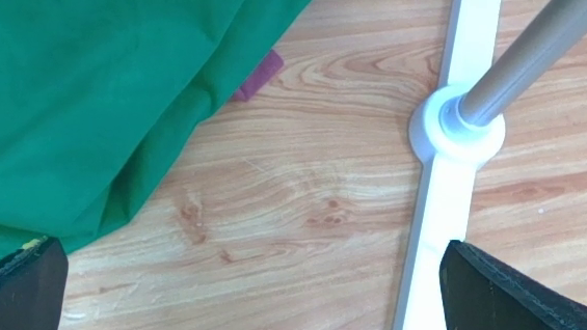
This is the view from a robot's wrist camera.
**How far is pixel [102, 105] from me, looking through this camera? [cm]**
Estimated at 33.2 cm.

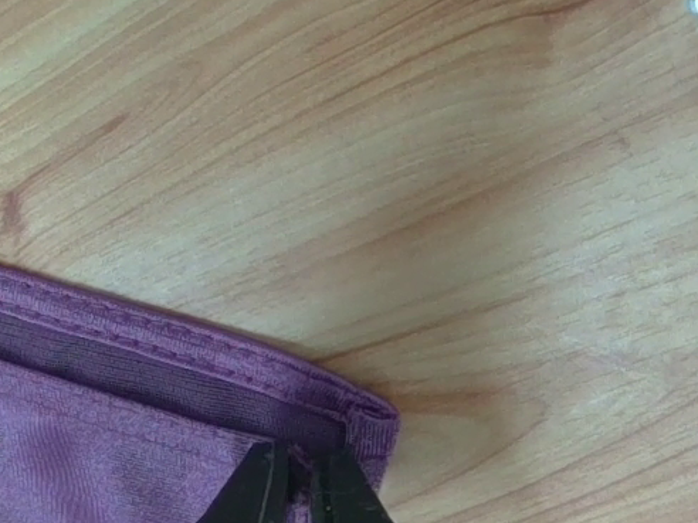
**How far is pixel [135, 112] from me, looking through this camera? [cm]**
Estimated at 13.7 cm.

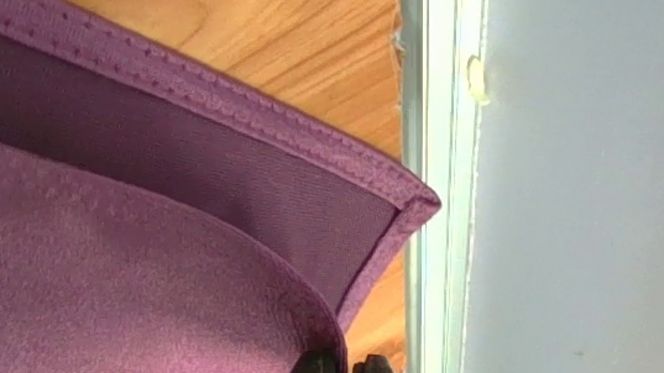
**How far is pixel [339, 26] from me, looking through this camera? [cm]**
Estimated at 14.7 cm.

